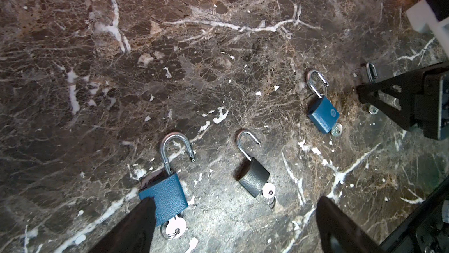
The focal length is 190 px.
With x set to the blue padlock near (163, 196)'s center column, would img[:, :x] contain the black padlock near (254, 180)'s center?

no

If a tool must reach the black padlock near (254, 180) from the side not facing the blue padlock near (163, 196), is that right or left, from the camera's view?

right

